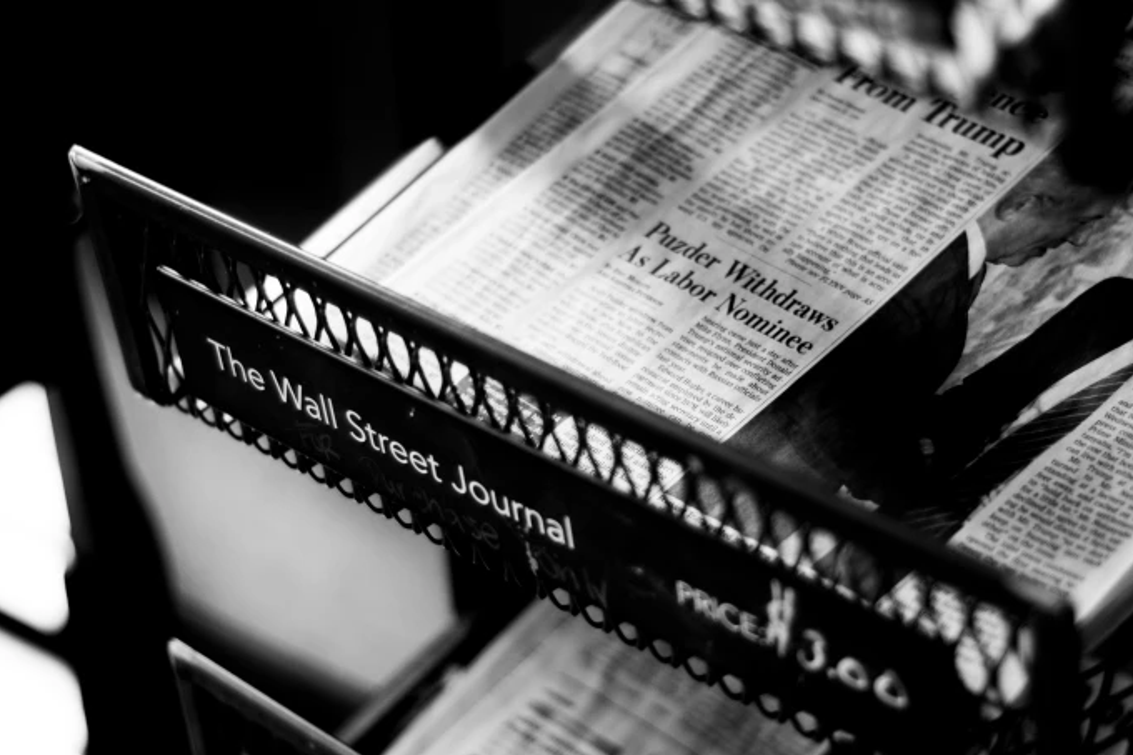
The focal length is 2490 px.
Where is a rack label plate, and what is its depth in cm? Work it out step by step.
Pixel: (582, 537)
Edges: (155, 277), (968, 737)
Apparent size = √((968 − 155)² + (737 − 277)²) = 934 px
True size ≈ 27.0 cm
Depth = focal length × true size ÷ apparent size = 2490 × 27.0 ÷ 934 = 72.0 cm
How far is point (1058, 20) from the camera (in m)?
0.668
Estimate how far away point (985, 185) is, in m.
0.813
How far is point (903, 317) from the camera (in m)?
0.784
